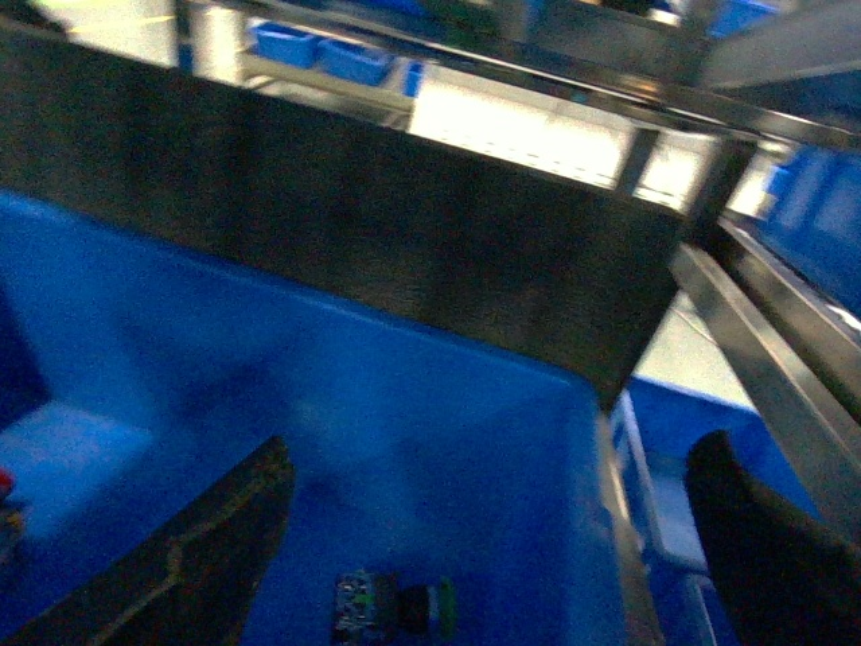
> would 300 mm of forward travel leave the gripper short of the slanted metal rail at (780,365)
No
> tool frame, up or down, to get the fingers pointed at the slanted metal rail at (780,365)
Down
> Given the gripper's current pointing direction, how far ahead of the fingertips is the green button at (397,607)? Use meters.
Approx. 0.124 m
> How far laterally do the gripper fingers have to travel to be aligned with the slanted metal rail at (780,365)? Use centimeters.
22.6 cm right
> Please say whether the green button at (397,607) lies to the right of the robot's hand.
No
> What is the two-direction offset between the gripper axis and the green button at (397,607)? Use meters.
0.036 m left, 0.238 m down
